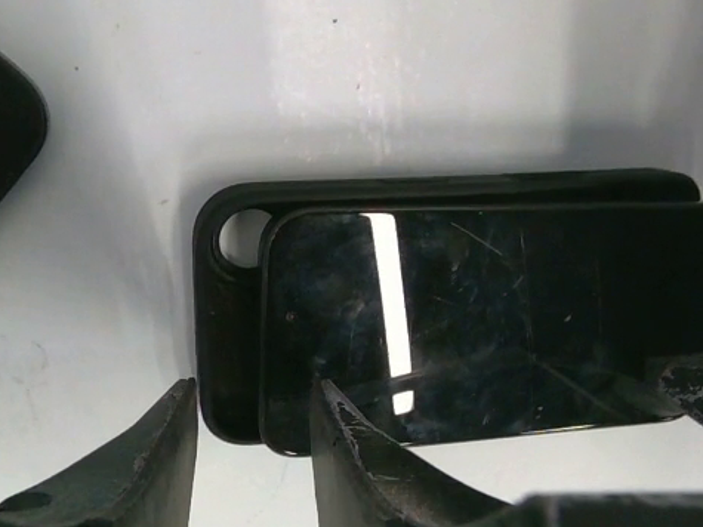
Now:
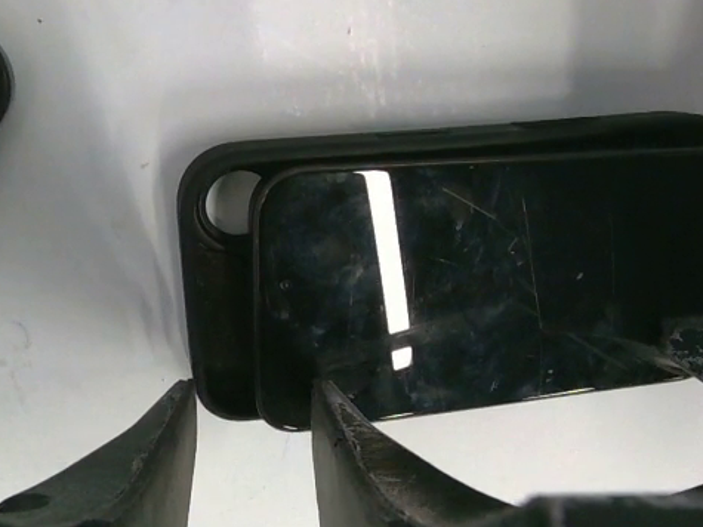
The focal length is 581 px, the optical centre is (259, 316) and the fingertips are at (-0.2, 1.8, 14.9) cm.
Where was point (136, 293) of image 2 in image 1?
[150, 322]
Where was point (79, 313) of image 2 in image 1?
[95, 338]
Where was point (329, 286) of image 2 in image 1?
[331, 319]
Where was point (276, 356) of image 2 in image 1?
[280, 384]
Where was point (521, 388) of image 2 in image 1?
[512, 423]
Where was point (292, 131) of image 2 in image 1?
[302, 174]
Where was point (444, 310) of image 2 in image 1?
[440, 345]
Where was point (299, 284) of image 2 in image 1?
[304, 316]
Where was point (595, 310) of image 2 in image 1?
[583, 350]
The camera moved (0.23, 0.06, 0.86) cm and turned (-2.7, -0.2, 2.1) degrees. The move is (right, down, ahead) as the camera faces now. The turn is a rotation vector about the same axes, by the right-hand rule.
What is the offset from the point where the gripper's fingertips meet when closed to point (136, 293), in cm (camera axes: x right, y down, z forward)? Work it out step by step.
Same point in image 1: (150, 322)
Lens distortion: small
With the camera's turn undone = (150, 322) rotated by (2.7, 0.2, -2.1) degrees = (152, 299)
Disparity in x = 152 - 136 = 16 px
Pixels from centre = 152 - 259 = -107 px
Depth = (focal length * move right - pixels from centre * move ahead) / disparity = (581 * 0.23 - (-107) * 0.86) / 16 = (133.63 - (-92.02)) / 16 = 225.65 / 16 = 14.1 cm
Right of the camera = (x - centre x) * depth / focal length = (136 - 259) * 14.1 / 581 = -3.0 cm
Down from the camera = (y - centre y) * depth / focal length = (293 - 316) * 14.1 / 581 = -0.6 cm
From the fingertips = (right, down, depth) - fingertips = (-3.0, -0.6, 14.1) - (-0.2, 1.8, 14.9) = (-2.8, -2.4, -0.8) cm
Between the fingers? no
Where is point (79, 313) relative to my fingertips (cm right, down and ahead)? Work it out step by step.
Same point in image 1: (95, 338)
Lens distortion: small
With the camera's turn undone = (95, 338) rotated by (2.7, 0.2, -2.1) degrees = (98, 317)
Disparity in x = 98 - 79 = 19 px
Pixels from centre = 98 - 259 = -161 px
Depth = (focal length * move right - pixels from centre * move ahead) / disparity = (581 * 0.23 - (-161) * 0.86) / 19 = (133.63 - (-138.46)) / 19 = 272.09 / 19 = 14.3 cm
Right of the camera = (x - centre x) * depth / focal length = (79 - 259) * 14.3 / 581 = -4.4 cm
Down from the camera = (y - centre y) * depth / focal length = (313 - 316) * 14.3 / 581 = -0.1 cm
From the fingertips = (right, down, depth) - fingertips = (-4.4, -0.1, 14.3) - (-0.2, 1.8, 14.9) = (-4.2, -1.9, -0.6) cm
Between the fingers? maybe
